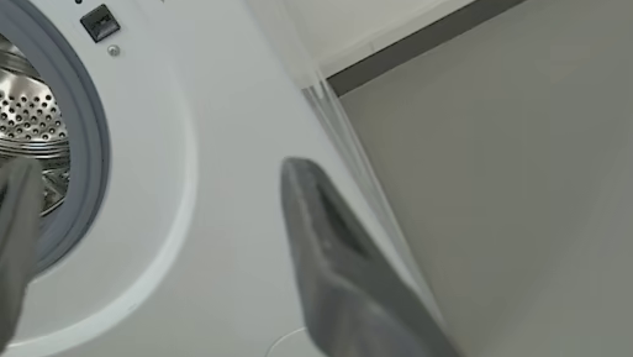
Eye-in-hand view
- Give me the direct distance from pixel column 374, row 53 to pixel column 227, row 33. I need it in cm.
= 70.0
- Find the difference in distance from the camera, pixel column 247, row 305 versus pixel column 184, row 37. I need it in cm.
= 15.9
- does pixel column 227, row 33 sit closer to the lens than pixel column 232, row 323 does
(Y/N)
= Y
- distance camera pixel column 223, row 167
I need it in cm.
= 47.6
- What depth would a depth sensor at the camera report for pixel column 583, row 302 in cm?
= 67.5
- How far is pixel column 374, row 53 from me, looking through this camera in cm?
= 108.8
